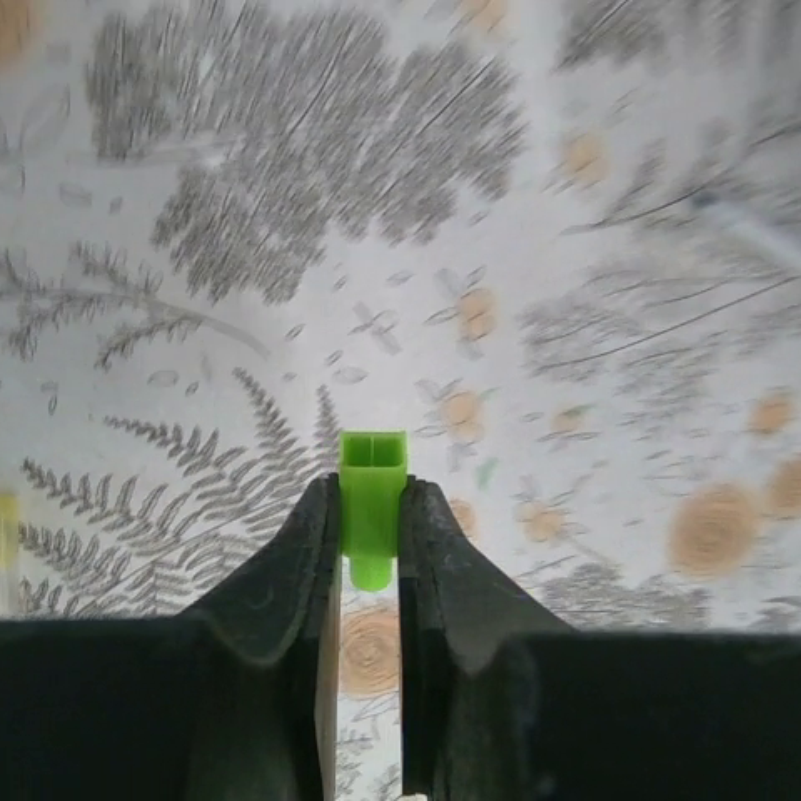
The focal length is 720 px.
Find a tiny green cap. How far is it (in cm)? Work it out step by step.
Pixel: (374, 449)
Edge pixels: (372, 433), (372, 589)
Apparent size = 589 - 433 = 156 px
Physical size ≈ 3.0 cm
Distance = focal length · physical size / apparent size = 720 · 3.0 / 156 = 13.8 cm
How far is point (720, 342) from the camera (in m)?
0.271
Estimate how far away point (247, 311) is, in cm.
22.7
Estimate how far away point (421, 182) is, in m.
0.228
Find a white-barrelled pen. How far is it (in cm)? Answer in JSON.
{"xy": [783, 249], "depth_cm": 26.0}
